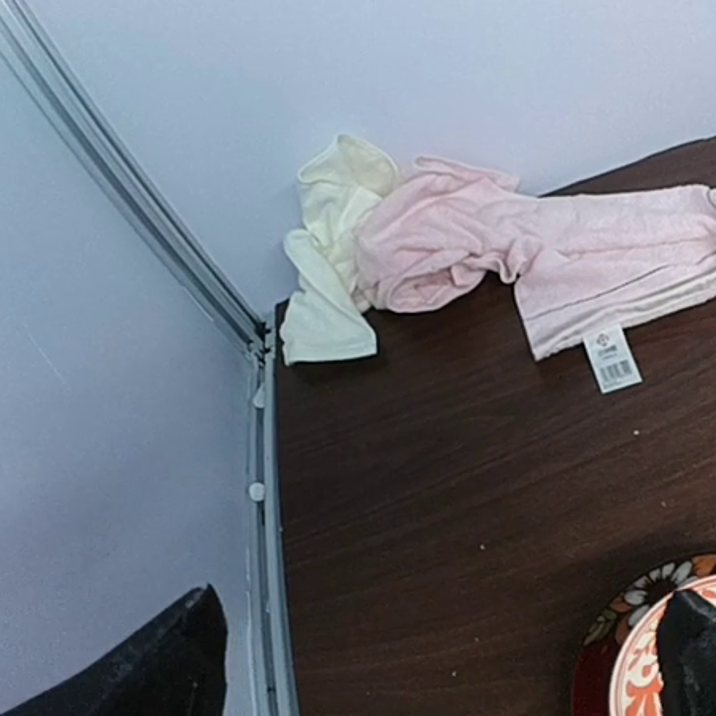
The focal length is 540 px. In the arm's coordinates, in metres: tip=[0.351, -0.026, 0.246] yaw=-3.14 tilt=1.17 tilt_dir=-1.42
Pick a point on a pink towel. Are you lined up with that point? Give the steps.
Pink towel: pixel (592, 262)
Spot straight below the gripper: (571, 694)
Offset right in the picture: about 0.061 m
Offset up in the picture: about 0.313 m
Picture right, in the arm's axes = (cos(yaw), sin(yaw)) = (cos(-3.14), sin(-3.14)) = (-1.000, -0.002)
Picture up, in the arm's axes = (-sin(yaw), cos(yaw)) = (0.002, -1.000)
Move = offset right * picture right + offset up * picture up = 0.061 * (-1.000, -0.002) + 0.313 * (0.002, -1.000) = (-0.060, -0.313) m
New position = tip + move = (0.351, -0.026) + (-0.060, -0.313) = (0.291, -0.339) m
Distance to move = sqrt((-0.060)^2 + (-0.313)^2) = 0.319 m
Lined up (within 0.02 m)? 0.319 >= 0.02, so no
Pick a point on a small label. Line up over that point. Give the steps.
Small label: pixel (610, 358)
Spot straight below the gripper: (571, 694)
Offset right in the picture: about 0.056 m
Offset up in the picture: about 0.232 m
Picture right, in the arm's axes = (cos(yaw), sin(yaw)) = (cos(-3.14), sin(-3.14)) = (-1.000, -0.002)
Picture up, in the arm's axes = (-sin(yaw), cos(yaw)) = (0.002, -1.000)
Move = offset right * picture right + offset up * picture up = 0.056 * (-1.000, -0.002) + 0.232 * (0.002, -1.000) = (-0.056, -0.232) m
New position = tip + move = (0.351, -0.026) + (-0.056, -0.232) = (0.295, -0.258) m
Distance to move = sqrt((-0.056)^2 + (-0.232)^2) = 0.239 m
Lined up before the move (within 0.02 m)? 0.239 >= 0.02, so no
